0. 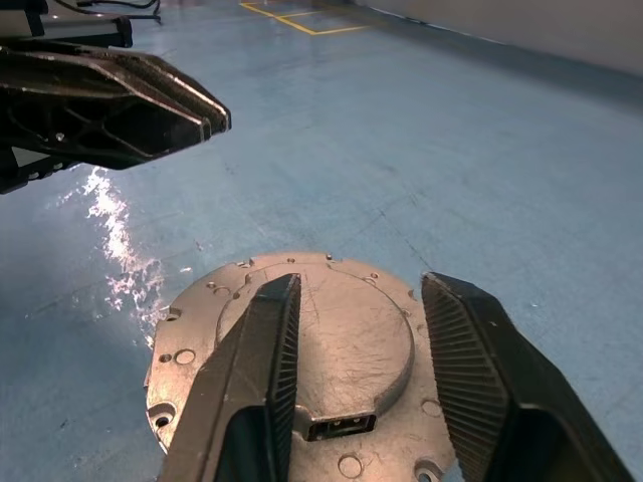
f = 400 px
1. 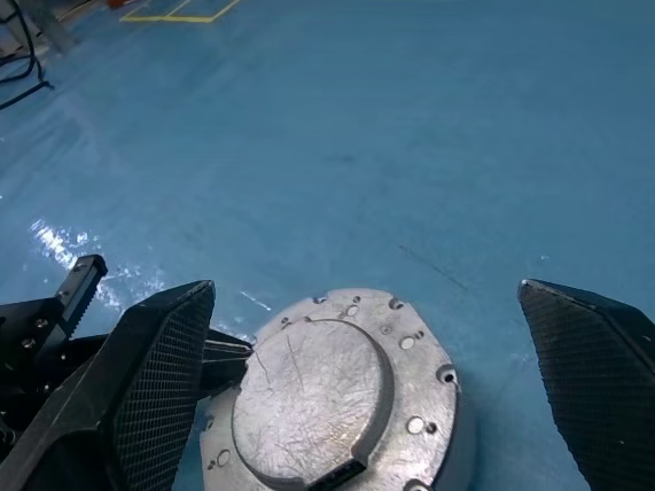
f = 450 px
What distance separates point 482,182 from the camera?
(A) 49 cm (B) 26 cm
(B)

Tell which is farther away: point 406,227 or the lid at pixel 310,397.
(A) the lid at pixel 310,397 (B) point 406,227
(B)

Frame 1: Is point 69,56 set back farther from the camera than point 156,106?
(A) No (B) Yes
(B)

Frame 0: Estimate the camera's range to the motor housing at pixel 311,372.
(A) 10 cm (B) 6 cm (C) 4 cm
(A)

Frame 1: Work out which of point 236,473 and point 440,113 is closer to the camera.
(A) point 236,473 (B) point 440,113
(A)

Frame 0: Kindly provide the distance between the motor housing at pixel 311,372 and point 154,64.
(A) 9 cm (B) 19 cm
(A)

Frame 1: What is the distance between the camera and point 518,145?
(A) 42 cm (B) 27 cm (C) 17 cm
(B)

